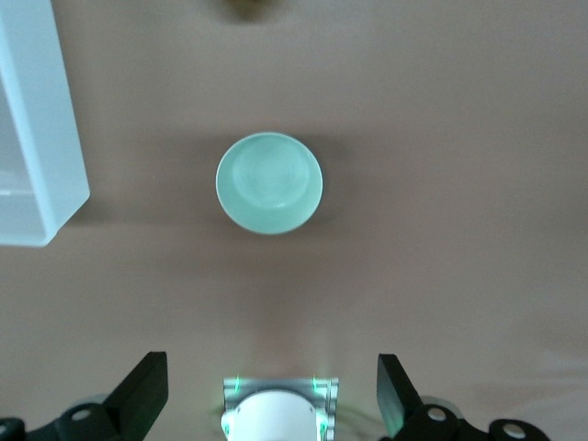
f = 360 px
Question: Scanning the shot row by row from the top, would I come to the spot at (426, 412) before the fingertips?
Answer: no

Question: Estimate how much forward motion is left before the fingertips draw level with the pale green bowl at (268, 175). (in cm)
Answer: 28.1

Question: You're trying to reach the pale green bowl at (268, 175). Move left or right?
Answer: left

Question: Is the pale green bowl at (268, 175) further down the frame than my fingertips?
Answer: no

